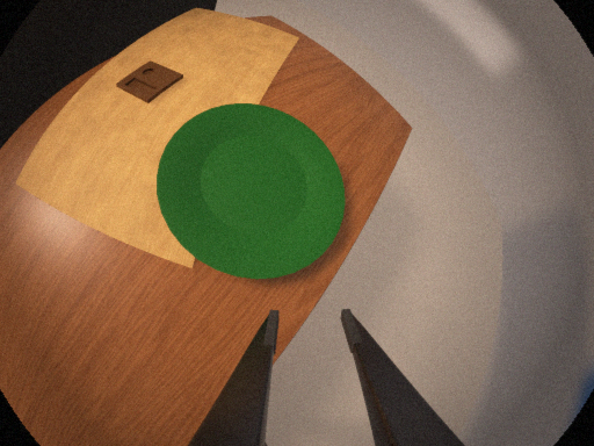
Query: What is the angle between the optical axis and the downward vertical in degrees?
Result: ~29°
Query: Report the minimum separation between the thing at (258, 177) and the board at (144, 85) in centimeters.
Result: ~10.0 cm
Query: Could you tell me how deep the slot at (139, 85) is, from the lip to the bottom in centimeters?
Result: ~0.6 cm
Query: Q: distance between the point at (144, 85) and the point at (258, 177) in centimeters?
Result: ~28.0 cm
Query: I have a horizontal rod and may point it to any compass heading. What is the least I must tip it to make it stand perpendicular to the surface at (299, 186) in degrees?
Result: ~90°
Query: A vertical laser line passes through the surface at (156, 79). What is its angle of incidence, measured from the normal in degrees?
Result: ~3°
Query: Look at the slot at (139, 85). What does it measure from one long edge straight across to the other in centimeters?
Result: ~2.4 cm
